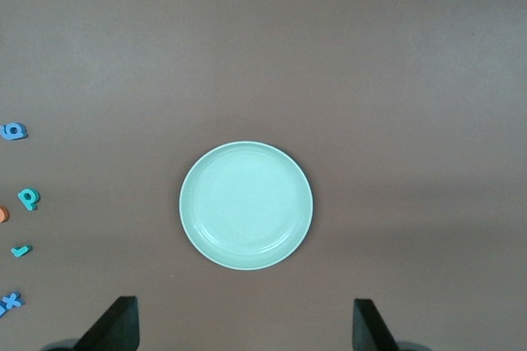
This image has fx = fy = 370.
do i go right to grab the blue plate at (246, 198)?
No.
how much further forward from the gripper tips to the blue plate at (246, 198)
Approximately 398 millimetres.
